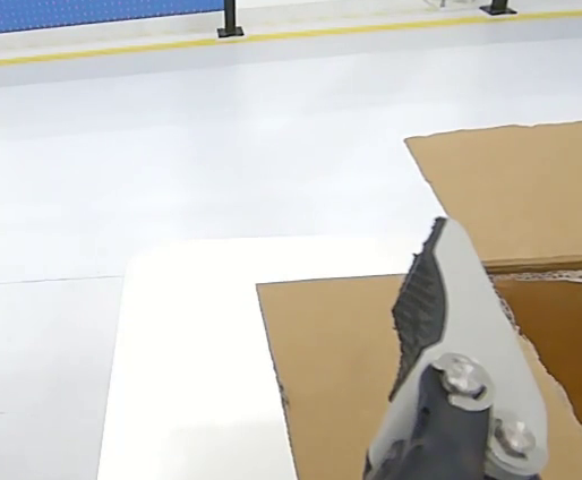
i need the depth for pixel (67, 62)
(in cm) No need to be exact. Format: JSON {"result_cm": 264}
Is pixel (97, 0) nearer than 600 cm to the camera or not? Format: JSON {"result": true}
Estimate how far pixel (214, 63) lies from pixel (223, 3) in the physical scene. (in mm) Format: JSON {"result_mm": 392}
